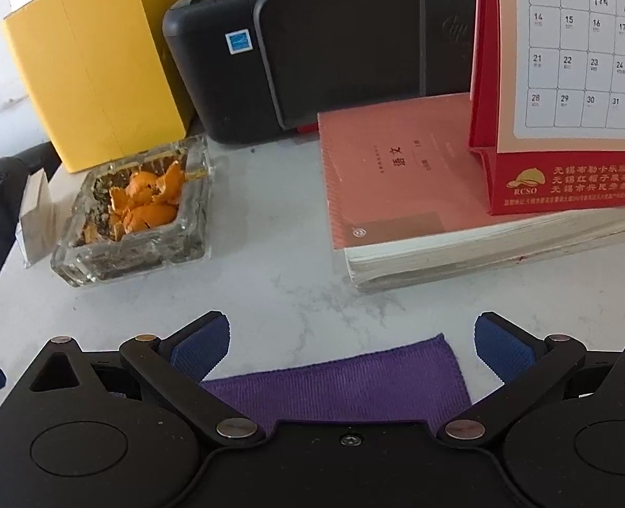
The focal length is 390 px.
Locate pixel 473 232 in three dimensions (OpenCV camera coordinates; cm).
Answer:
(9.4, -1.2, 21.2)

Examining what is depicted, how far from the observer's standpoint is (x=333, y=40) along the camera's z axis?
0.924 ft

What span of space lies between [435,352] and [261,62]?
26.2 centimetres

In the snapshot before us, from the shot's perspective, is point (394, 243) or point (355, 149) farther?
point (355, 149)

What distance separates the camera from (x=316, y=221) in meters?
0.286

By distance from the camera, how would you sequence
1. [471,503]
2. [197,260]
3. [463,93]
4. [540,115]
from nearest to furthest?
1. [471,503]
2. [540,115]
3. [197,260]
4. [463,93]

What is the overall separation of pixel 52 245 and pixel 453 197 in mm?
375

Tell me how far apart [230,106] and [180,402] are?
317 mm

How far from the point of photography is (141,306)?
0.856 ft

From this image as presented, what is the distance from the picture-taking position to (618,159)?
17.7 centimetres

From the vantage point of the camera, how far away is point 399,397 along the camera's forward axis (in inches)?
7.40

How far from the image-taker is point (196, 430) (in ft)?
0.200

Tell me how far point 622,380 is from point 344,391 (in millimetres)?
153

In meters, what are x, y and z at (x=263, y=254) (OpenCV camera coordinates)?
(-0.035, 0.000, 0.274)

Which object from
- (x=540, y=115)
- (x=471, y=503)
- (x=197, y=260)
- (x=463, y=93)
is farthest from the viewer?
(x=463, y=93)

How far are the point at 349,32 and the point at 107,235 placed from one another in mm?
266

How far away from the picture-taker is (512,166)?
0.195 m

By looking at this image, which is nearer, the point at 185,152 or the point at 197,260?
the point at 197,260

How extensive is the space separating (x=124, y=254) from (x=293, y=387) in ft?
0.522

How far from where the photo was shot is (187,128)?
0.408 metres

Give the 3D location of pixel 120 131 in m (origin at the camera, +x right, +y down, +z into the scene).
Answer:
(-0.224, -0.134, 0.389)

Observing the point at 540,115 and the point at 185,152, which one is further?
the point at 185,152

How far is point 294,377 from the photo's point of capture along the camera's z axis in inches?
8.14
